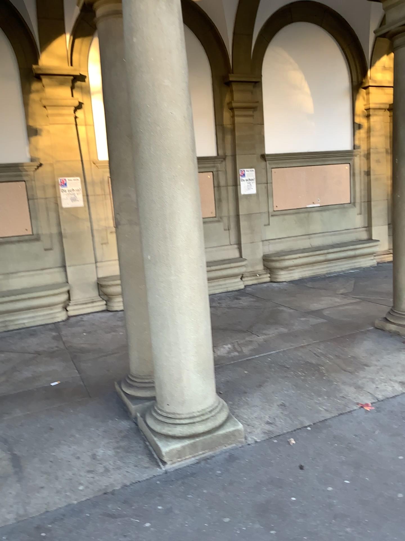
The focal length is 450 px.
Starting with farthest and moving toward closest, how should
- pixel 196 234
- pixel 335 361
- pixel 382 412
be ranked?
pixel 335 361 > pixel 382 412 > pixel 196 234

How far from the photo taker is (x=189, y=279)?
2818 mm

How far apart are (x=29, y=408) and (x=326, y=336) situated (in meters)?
3.00

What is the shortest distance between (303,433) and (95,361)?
2354 mm

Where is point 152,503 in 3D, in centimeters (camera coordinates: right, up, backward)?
(-27, -129, -243)

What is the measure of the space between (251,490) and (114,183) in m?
2.26

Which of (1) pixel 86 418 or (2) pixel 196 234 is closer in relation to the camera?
(2) pixel 196 234

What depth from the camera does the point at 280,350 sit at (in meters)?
4.51

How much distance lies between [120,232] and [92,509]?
1.86 m

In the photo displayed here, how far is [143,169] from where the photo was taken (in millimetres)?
2695

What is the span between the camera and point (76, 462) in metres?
2.86

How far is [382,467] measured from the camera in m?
2.59

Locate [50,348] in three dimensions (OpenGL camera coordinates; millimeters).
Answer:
(-1671, -930, -4953)

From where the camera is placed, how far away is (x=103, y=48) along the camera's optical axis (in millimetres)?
3215

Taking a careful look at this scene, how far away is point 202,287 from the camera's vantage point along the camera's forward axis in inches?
115

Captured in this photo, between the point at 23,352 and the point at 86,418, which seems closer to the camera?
the point at 86,418

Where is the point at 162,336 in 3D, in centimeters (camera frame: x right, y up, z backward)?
(-25, -45, -284)

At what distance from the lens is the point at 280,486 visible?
2.50 meters

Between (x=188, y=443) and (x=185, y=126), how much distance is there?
6.44 ft

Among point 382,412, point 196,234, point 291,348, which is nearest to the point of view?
point 196,234

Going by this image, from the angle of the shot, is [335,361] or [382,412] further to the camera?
[335,361]

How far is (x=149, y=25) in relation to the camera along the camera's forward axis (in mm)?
2562

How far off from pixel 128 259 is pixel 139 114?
1.14 m
